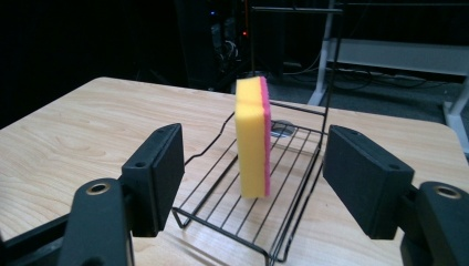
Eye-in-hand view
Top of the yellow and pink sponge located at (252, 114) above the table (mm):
144
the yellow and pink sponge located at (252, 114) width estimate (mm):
29
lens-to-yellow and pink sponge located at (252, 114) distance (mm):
197
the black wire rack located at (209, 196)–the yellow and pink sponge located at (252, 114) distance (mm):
158
